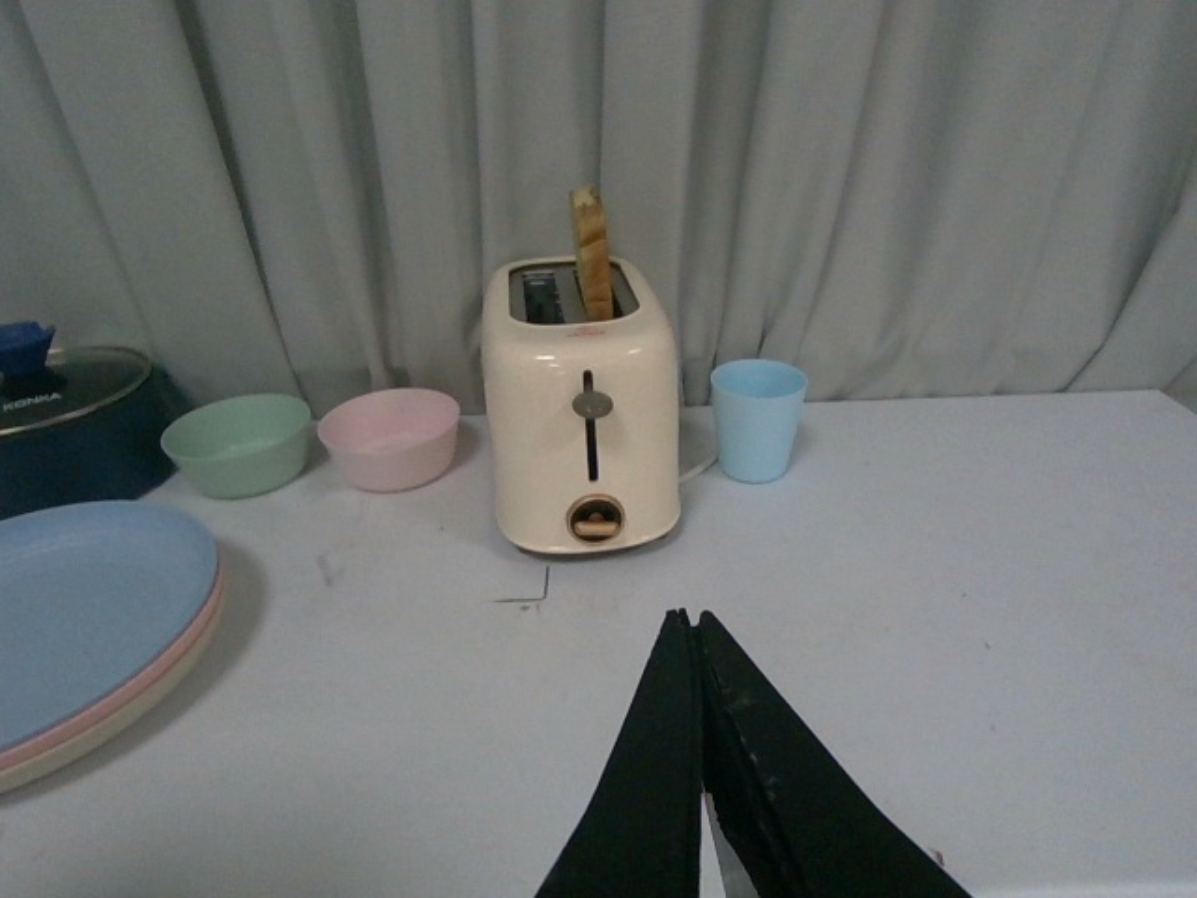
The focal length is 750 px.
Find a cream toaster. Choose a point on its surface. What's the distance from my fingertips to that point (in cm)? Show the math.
Where the fingertips would meet: pixel (657, 625), depth ≈ 10.0 cm
Cream toaster: pixel (584, 397), depth ≈ 45.0 cm
Forward = object depth - fingertip depth = 45.0 - 10.0 = 35.0 cm
Right of the fingertips ≈ -1.7 cm
Down from the fingertips ≈ -5.9 cm
Distance = √(forward² + right² + down²) = √(35.0² + (-1.7)² + (-5.9)²) = 35.5 cm
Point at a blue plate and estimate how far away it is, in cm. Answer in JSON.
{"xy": [105, 580], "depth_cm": 50.8}
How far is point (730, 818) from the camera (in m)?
0.078
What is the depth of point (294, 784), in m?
0.382
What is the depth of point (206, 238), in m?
0.614
